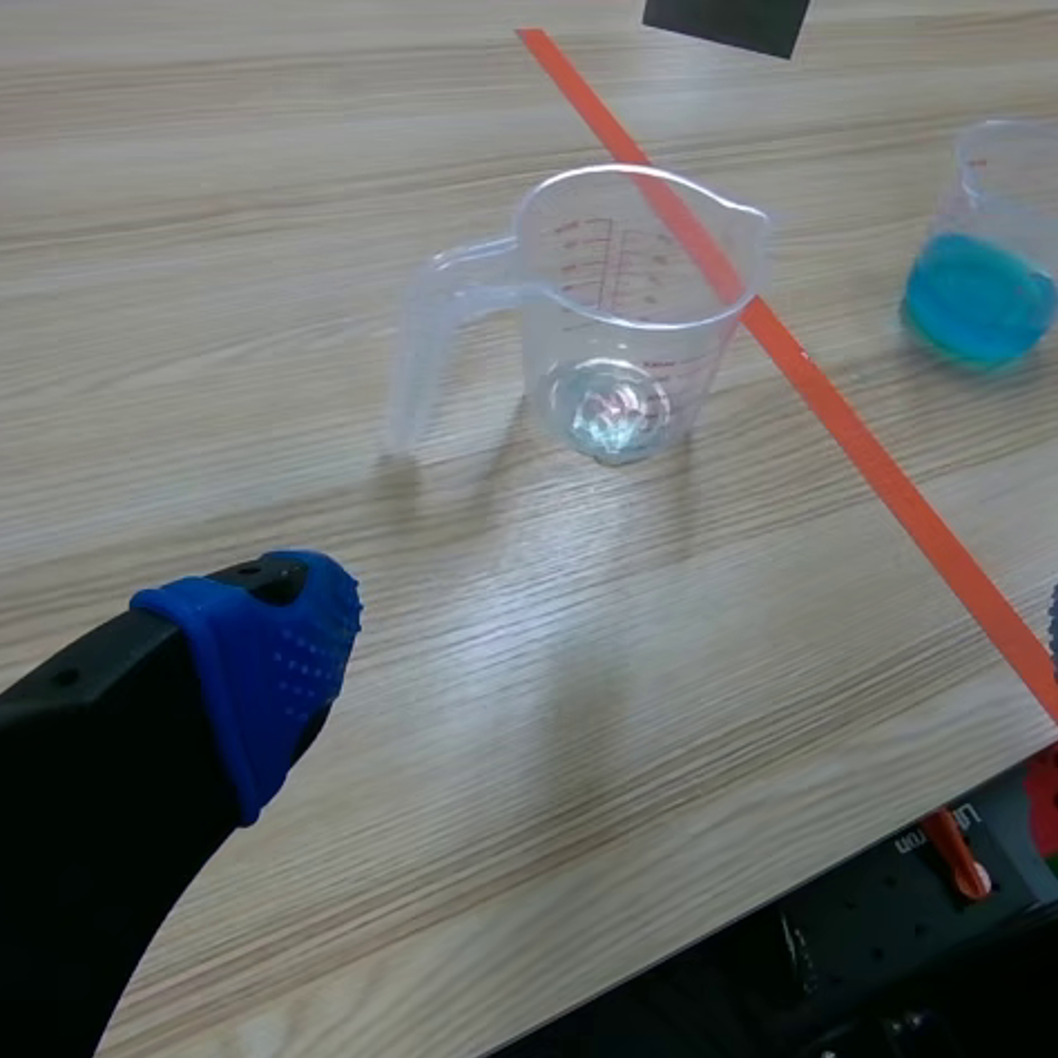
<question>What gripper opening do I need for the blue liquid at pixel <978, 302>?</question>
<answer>Somewhere near 7.4 cm.</answer>
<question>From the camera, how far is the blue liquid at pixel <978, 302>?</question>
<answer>Around 42.6 cm.</answer>
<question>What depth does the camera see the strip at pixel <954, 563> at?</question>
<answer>Roughly 37.3 cm.</answer>
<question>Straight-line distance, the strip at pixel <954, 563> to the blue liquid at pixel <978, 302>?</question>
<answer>About 14.1 cm apart.</answer>
